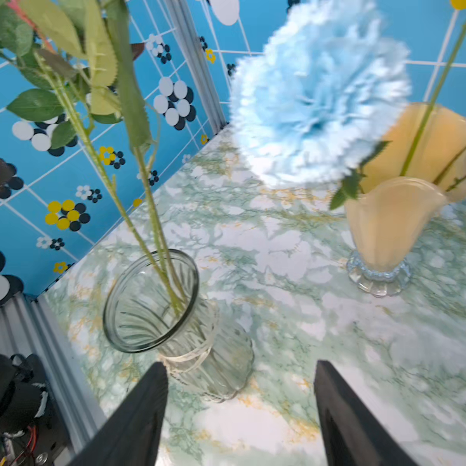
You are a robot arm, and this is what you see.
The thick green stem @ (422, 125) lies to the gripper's right.
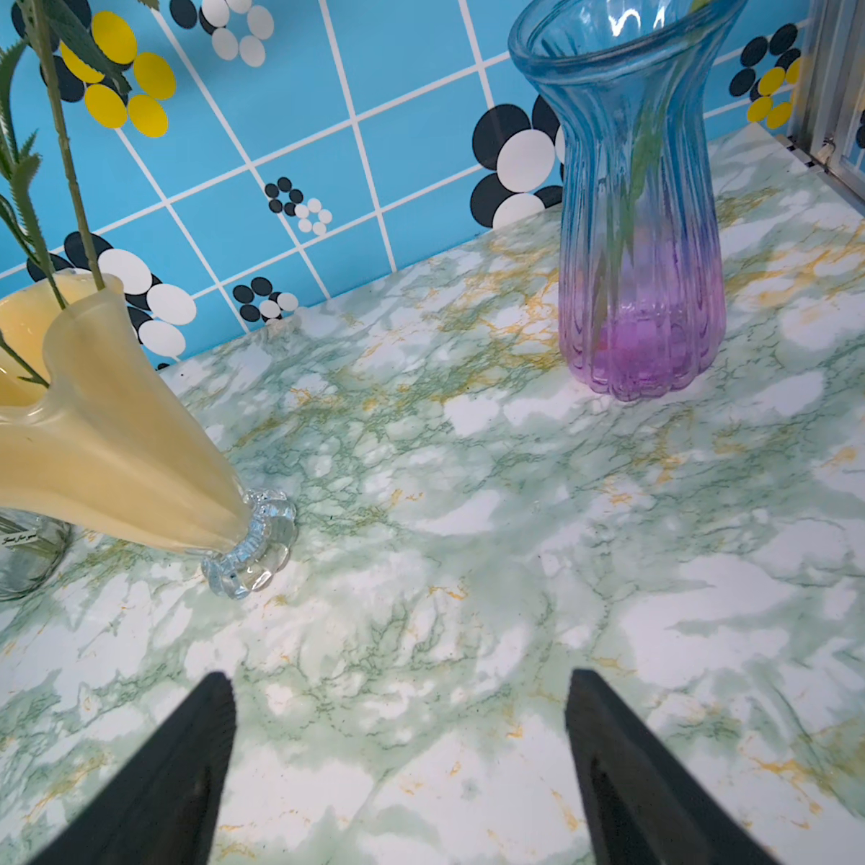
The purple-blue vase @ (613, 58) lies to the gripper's right.
